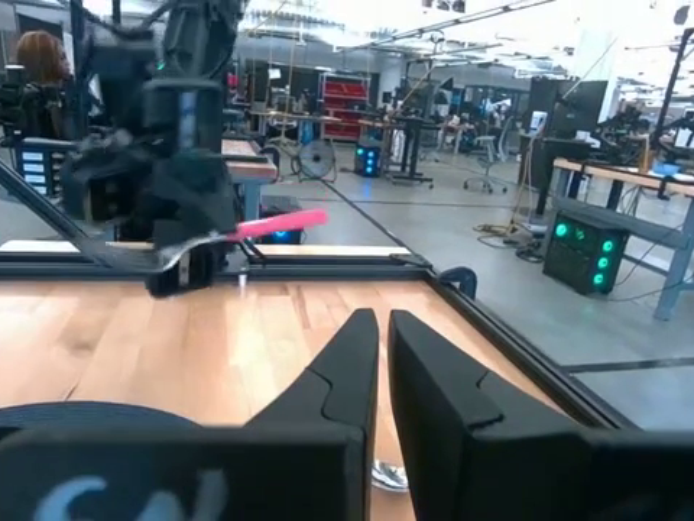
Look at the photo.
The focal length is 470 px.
does the spot at pixel (404, 89) sit closer to the lens than the spot at pixel (660, 308) does
Answer yes or no. -> No
i need the depth for the spot at pixel (525, 252) -> ~4.07 m
Measure the spot at pixel (404, 89) to the spot at pixel (136, 324), straight line. -> ~5.02 m
Now find how far the spot at pixel (599, 349) is from the spot at pixel (326, 306). -> ~2.44 m
